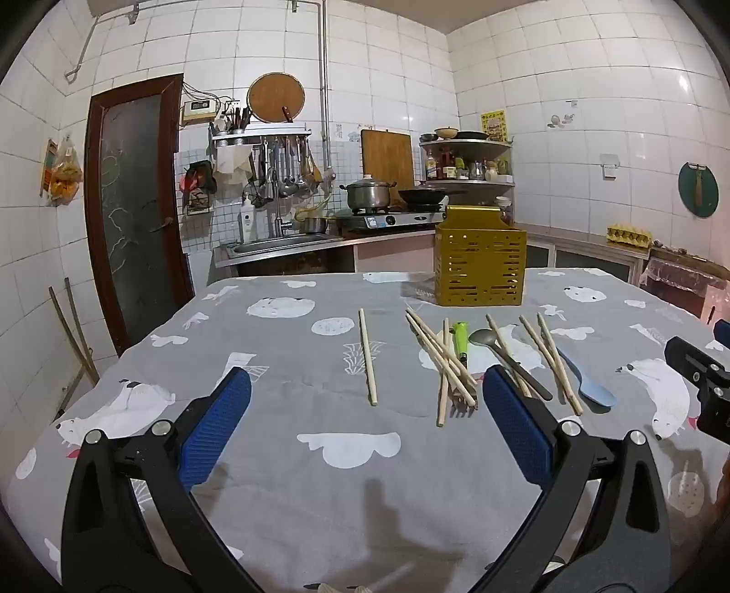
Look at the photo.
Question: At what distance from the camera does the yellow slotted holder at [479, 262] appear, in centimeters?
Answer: 43.1 cm

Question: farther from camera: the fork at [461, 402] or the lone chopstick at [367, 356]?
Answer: the lone chopstick

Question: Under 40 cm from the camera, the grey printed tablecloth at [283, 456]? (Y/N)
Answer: Y

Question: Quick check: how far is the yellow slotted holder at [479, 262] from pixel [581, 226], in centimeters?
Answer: 176.0 cm

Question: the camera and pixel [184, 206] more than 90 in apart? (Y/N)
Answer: N

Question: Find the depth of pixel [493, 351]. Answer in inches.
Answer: 12.1 in

